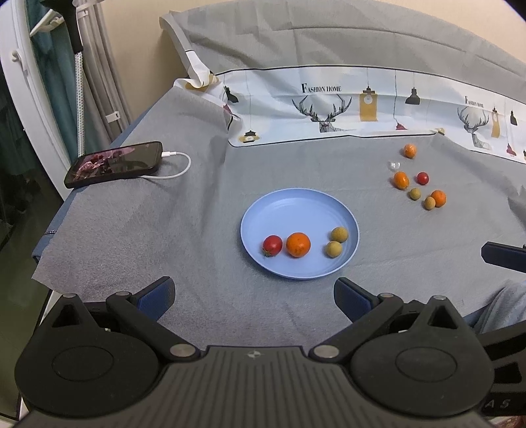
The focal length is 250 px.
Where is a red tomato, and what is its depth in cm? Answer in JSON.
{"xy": [272, 245], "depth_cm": 38.5}
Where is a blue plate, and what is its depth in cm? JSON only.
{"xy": [289, 204], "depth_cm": 46.8}
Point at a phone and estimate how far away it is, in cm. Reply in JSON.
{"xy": [115, 164], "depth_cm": 32.1}
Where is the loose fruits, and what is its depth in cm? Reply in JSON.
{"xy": [423, 177], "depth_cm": 48.6}
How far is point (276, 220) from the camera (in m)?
0.44
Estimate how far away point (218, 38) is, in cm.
58.0
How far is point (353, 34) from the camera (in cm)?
53.8
